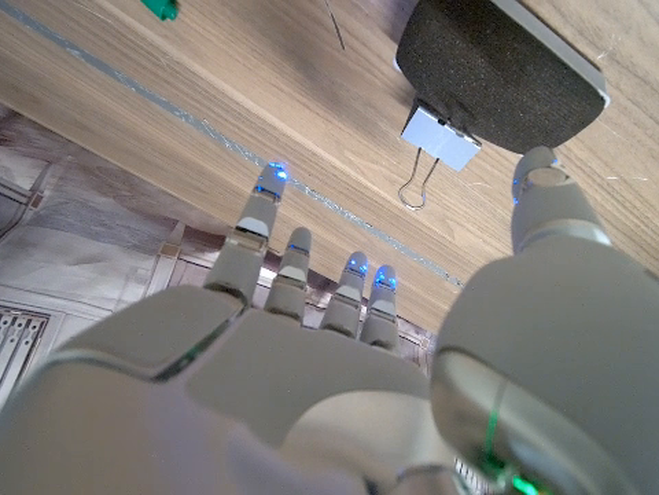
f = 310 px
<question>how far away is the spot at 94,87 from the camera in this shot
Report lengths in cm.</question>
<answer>38.1 centimeters.</answer>
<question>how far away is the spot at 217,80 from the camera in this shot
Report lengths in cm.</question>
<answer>29.1 centimeters.</answer>
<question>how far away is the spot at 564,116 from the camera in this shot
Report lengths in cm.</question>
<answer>15.3 centimeters.</answer>
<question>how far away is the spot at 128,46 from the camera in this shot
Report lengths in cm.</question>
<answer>30.2 centimeters.</answer>
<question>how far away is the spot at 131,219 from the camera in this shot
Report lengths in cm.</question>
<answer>52.4 centimeters.</answer>
